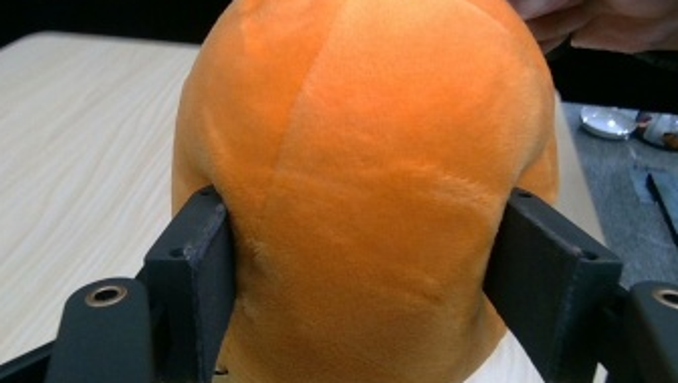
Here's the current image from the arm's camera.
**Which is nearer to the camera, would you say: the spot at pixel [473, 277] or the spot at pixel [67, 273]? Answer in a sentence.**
Of the spot at pixel [473, 277] and the spot at pixel [67, 273], nearest the camera position is the spot at pixel [473, 277].

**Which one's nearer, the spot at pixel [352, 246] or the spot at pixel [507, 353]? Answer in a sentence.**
Between the spot at pixel [352, 246] and the spot at pixel [507, 353], the lens is nearest to the spot at pixel [352, 246].

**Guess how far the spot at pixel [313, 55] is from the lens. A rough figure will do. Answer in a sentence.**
The distance from the camera to the spot at pixel [313, 55] is 7 cm.

